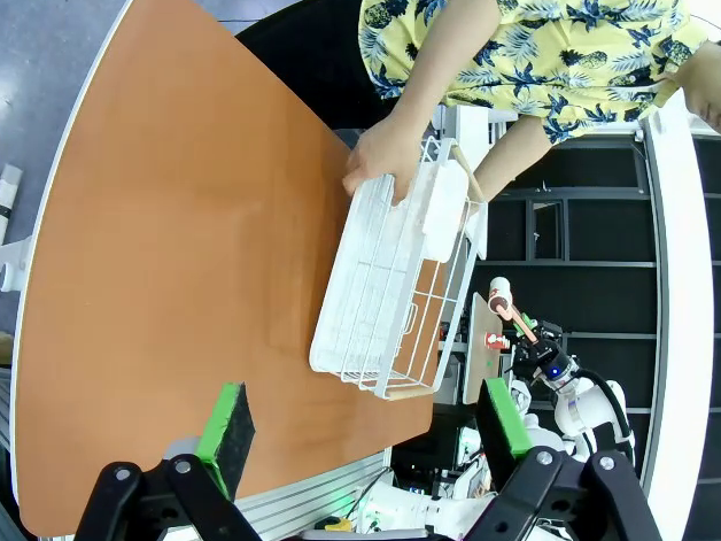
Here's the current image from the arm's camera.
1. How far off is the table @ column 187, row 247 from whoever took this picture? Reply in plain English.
About 434 mm from the camera.
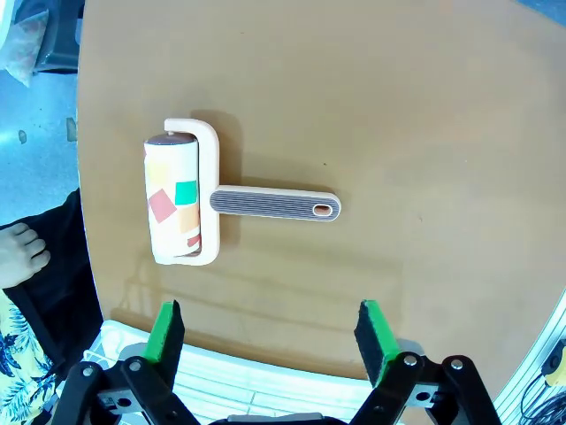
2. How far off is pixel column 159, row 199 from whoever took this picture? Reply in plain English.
About 241 mm from the camera.
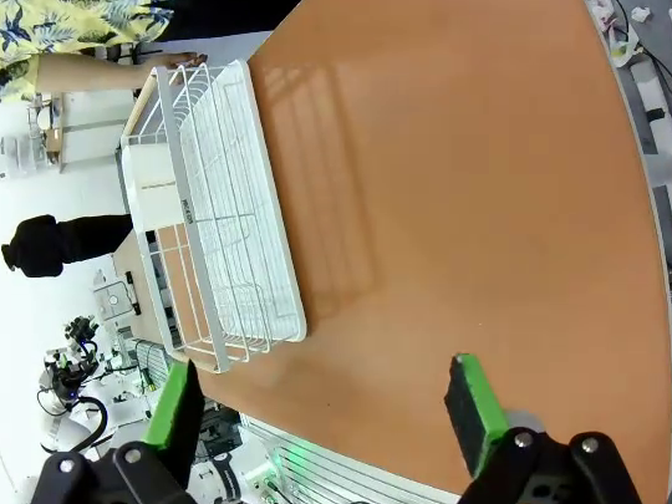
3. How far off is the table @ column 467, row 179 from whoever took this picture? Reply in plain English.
About 382 mm from the camera.
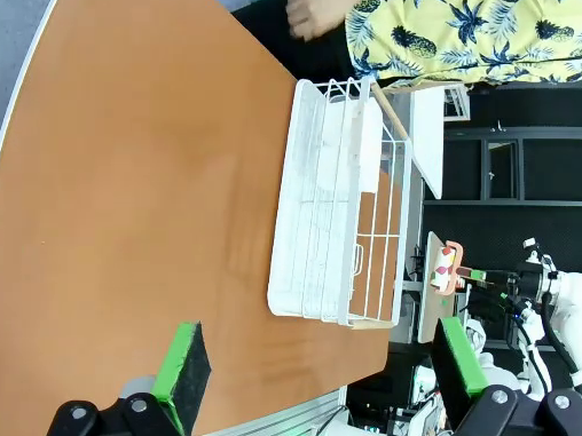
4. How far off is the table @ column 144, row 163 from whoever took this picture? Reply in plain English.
About 443 mm from the camera.
